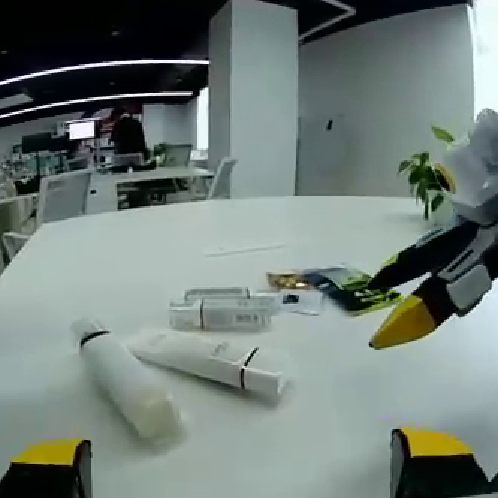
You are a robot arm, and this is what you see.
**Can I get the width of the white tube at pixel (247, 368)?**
In reality, the white tube at pixel (247, 368) is 3.8 cm wide.

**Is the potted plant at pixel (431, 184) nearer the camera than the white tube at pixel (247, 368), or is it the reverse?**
Of the potted plant at pixel (431, 184) and the white tube at pixel (247, 368), the camera is closer to the white tube.

